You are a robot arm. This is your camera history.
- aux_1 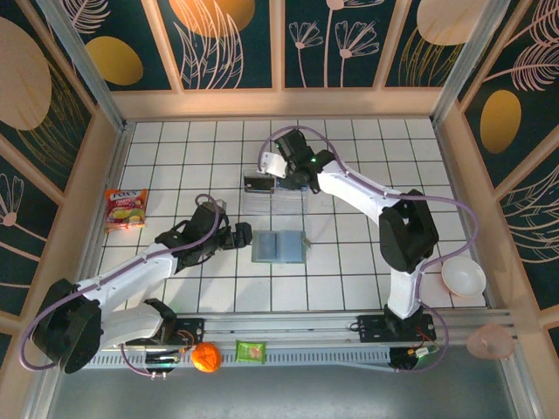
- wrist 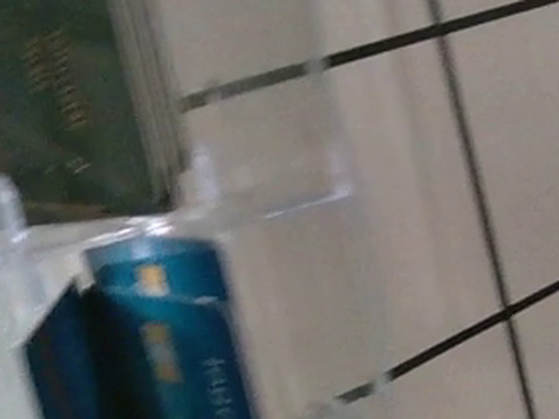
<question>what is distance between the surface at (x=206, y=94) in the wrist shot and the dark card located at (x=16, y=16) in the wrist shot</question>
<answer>approx 94 millimetres</answer>
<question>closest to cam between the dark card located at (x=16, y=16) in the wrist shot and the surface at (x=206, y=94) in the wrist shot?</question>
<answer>The dark card located at (x=16, y=16) in the wrist shot, it seems.</answer>
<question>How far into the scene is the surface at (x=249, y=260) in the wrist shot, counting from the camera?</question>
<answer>I'd say 223 millimetres.</answer>
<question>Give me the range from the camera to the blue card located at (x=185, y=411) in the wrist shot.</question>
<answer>It's roughly 136 millimetres from the lens.</answer>
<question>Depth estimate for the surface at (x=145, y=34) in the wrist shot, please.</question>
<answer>Close to 112 millimetres.</answer>
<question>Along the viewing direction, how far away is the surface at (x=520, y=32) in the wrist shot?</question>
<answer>It's about 264 millimetres away.</answer>
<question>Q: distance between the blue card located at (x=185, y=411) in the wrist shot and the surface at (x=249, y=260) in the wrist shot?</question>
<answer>The distance is about 91 millimetres.</answer>
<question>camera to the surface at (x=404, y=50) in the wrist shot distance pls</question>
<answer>The depth is 244 millimetres.</answer>
